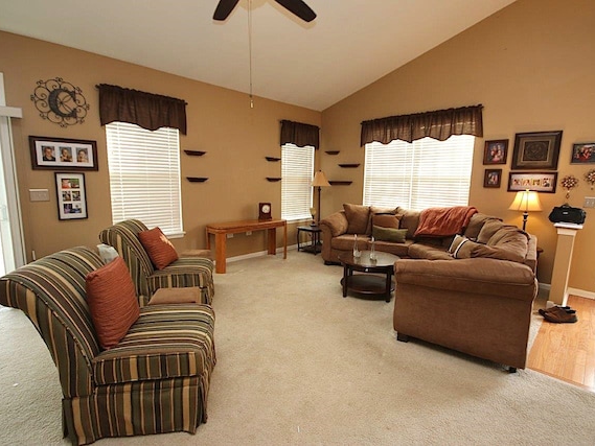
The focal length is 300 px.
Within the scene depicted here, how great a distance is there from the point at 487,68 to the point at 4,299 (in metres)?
5.65

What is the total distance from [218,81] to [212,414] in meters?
4.34

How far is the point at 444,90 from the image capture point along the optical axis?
4781mm

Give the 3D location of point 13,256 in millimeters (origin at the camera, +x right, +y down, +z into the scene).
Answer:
(-2982, 350, 3194)

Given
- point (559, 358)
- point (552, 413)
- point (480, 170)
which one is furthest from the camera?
point (480, 170)

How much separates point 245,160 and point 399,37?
295cm

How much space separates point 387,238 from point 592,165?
2584mm

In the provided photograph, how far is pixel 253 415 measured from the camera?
1.83m

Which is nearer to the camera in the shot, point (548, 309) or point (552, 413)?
point (552, 413)

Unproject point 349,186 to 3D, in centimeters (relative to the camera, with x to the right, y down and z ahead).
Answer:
(105, -74, 612)

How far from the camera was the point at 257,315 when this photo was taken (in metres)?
3.17

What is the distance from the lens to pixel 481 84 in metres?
4.44

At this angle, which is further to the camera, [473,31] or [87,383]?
[473,31]

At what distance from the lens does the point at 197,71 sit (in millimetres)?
4236

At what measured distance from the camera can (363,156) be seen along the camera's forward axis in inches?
231

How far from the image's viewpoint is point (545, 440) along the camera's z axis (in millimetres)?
1668

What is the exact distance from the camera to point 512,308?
2168 millimetres

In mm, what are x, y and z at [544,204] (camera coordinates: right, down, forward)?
(3285, -252, 4045)

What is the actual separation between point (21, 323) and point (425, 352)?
376cm

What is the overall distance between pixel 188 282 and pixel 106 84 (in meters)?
2.60

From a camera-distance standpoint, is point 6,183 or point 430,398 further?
point 6,183

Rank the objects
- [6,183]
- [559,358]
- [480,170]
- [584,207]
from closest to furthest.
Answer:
[559,358] < [6,183] < [584,207] < [480,170]

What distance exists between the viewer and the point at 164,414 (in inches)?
66.1
